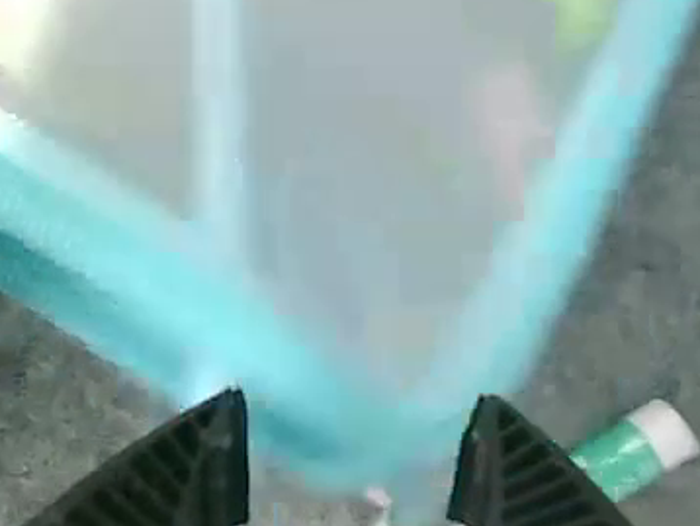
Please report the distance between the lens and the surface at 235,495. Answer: About 120 millimetres.
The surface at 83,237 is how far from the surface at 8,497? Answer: About 129 millimetres.
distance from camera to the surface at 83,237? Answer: About 166 millimetres.
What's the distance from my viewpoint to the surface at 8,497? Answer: About 258 millimetres.
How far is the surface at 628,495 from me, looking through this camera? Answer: About 278 millimetres.
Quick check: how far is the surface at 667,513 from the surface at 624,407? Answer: About 38 millimetres.
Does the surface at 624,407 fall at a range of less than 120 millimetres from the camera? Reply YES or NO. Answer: NO.
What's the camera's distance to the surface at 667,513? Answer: About 279 millimetres.
